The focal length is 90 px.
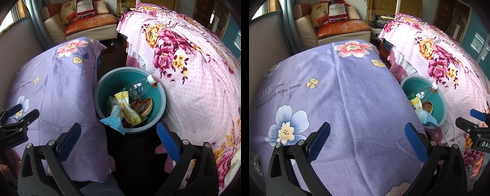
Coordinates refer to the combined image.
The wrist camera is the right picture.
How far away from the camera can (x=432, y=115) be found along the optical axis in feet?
1.181

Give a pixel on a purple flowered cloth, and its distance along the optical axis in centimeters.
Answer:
(342, 102), 20.9 centimeters

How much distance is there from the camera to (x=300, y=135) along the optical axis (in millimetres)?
156

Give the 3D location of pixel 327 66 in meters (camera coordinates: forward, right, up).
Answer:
(0.271, -0.131, 0.102)

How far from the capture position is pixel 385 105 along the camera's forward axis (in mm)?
210

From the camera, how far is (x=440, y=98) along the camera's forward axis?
12.53 inches

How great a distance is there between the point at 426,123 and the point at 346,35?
107.0 centimetres

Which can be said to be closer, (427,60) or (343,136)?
(343,136)

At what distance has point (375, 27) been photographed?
117.4cm

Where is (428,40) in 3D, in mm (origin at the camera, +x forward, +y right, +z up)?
(355, 343, 321)

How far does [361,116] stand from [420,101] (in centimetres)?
26.4

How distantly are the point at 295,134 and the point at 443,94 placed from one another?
0.580 metres

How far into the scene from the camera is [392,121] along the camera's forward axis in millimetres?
189

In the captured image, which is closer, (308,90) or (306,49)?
(308,90)

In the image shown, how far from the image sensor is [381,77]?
10.02 inches

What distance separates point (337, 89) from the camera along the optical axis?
8.94 inches

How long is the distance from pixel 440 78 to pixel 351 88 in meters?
0.406

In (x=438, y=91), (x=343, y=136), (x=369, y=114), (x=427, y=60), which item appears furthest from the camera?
(x=427, y=60)
